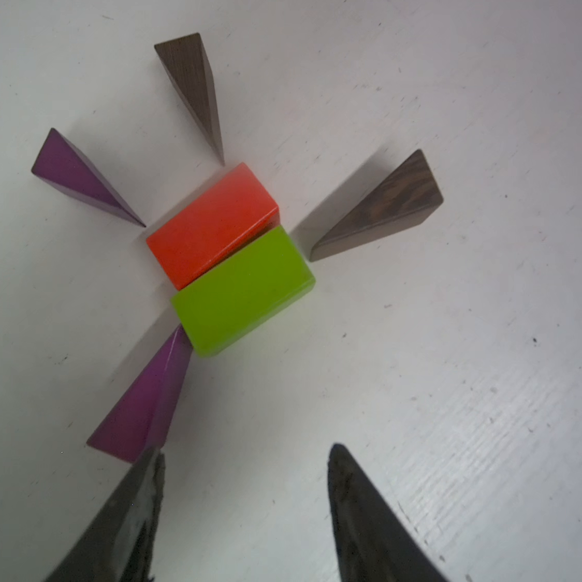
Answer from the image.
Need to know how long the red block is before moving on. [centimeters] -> About 5.9 centimetres, I think.
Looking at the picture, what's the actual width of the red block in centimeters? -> Around 3.1 centimetres, I'd say.
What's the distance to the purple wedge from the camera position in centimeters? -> The camera is 17.9 centimetres from the purple wedge.
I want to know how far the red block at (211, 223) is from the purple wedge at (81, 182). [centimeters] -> That's roughly 7.3 centimetres.
